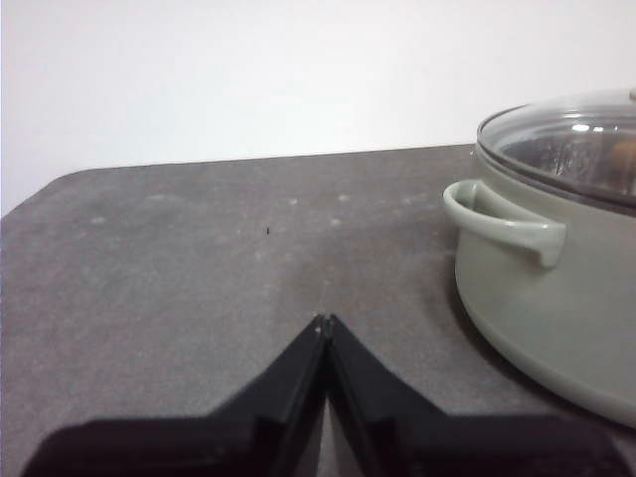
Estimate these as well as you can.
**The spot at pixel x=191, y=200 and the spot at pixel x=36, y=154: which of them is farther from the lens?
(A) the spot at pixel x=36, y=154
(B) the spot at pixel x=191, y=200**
A

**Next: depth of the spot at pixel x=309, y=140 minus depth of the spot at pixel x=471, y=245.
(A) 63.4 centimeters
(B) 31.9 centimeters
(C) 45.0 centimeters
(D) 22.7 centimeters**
C

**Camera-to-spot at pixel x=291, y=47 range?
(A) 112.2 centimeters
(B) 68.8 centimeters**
B

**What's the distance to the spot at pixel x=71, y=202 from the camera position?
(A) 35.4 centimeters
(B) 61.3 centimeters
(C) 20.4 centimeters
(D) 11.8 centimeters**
B

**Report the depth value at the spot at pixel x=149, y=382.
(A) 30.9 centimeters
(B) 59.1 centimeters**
A

